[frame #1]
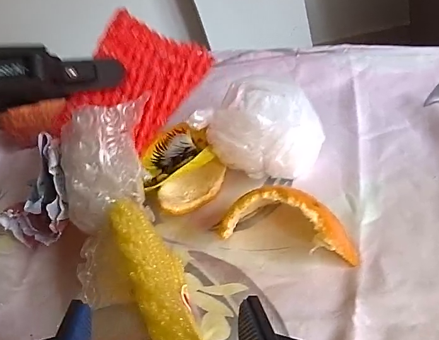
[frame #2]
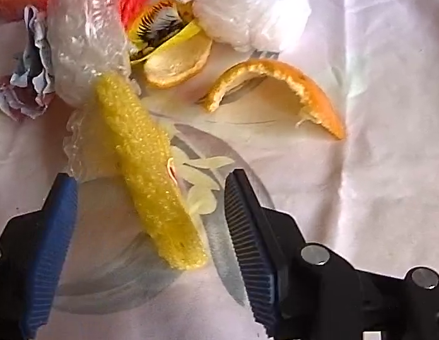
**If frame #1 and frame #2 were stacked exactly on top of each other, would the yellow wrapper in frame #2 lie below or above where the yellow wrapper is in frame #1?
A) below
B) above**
B) above

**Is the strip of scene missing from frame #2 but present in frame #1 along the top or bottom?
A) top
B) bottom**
A) top

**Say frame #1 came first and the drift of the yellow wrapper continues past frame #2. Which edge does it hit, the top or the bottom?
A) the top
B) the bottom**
A) the top

